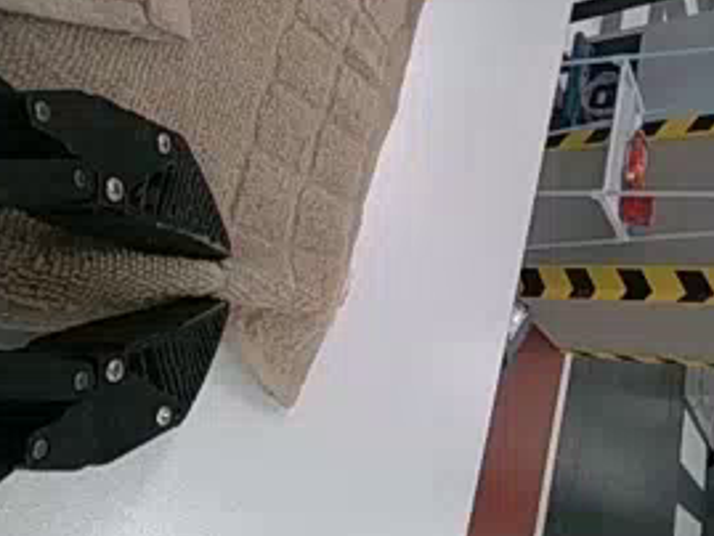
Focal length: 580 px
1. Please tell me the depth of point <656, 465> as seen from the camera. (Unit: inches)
179.8 in, roughly.
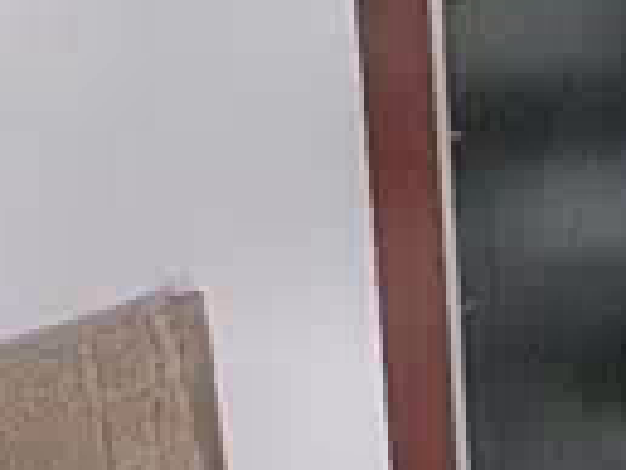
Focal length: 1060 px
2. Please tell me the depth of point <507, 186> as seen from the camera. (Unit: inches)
145.8 in, roughly.
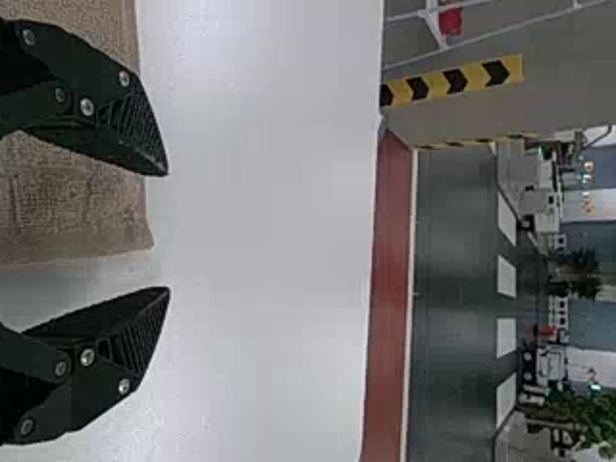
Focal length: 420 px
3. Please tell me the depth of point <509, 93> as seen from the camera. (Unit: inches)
80.0 in, roughly.
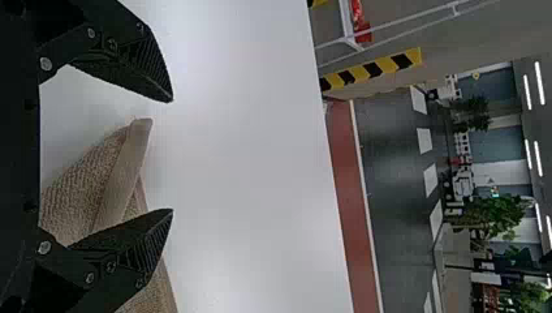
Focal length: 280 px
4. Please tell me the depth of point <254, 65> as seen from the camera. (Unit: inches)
14.6 in, roughly.
